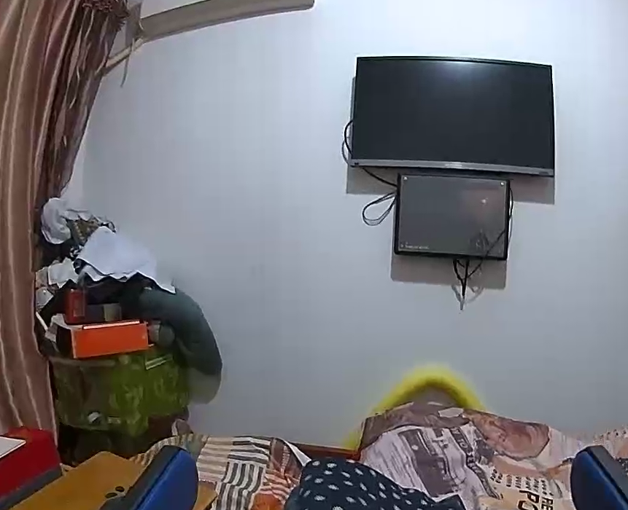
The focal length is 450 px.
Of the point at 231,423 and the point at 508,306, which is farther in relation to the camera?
the point at 231,423

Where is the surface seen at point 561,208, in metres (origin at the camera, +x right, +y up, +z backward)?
(0.887, 0.198, -1.447)

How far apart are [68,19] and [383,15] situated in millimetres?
1458

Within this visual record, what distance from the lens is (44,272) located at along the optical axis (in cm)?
167.9

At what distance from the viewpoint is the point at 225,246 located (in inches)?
70.90

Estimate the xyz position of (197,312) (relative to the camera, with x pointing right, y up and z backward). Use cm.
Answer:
(-45.3, -20.8, -167.9)

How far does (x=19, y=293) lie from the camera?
147.9 centimetres

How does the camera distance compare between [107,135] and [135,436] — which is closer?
[135,436]

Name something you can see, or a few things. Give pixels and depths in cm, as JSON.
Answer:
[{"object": "red box", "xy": [12, 466], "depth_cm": 79.0}, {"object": "TV", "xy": [453, 116], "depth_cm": 150.3}]

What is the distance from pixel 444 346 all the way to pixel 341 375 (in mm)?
410

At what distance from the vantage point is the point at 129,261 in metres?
1.56

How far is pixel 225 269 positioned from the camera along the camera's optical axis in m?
1.80

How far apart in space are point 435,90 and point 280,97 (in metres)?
0.61

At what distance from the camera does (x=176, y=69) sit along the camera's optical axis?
1.90 metres

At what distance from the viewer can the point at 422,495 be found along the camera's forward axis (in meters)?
0.50

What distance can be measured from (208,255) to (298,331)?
1.609 feet

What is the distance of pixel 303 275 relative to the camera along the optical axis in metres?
1.71

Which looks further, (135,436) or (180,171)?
(180,171)
